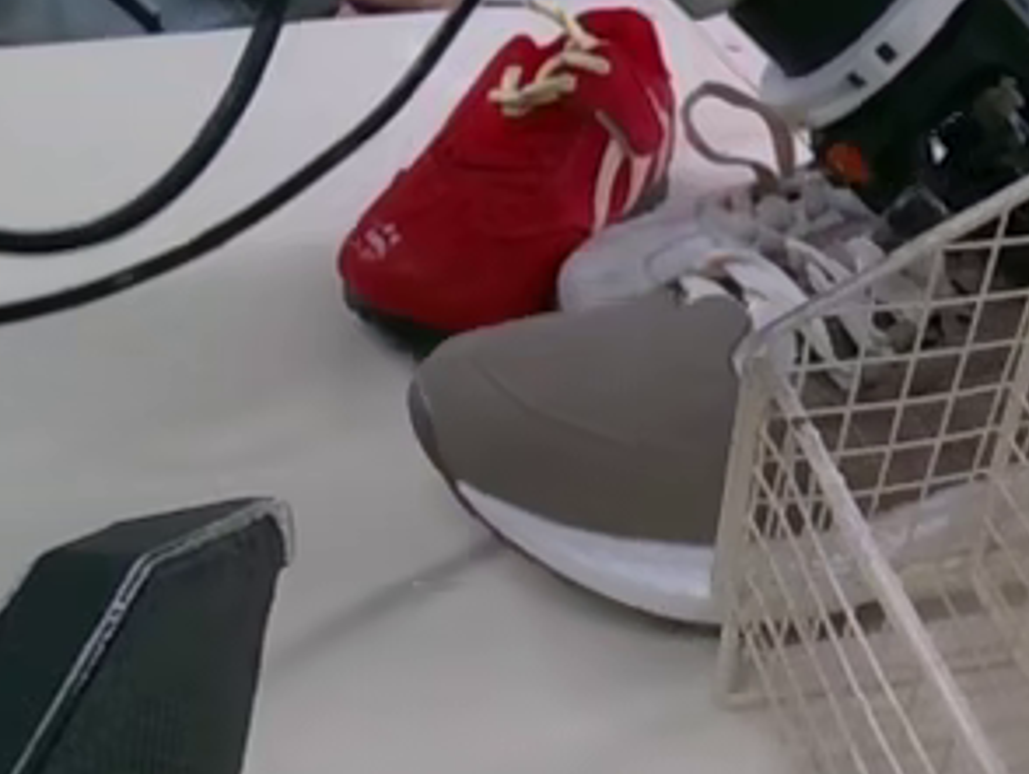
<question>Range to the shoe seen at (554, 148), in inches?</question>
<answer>17.3</answer>
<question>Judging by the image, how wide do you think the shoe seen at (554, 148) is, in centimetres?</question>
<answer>6.0</answer>
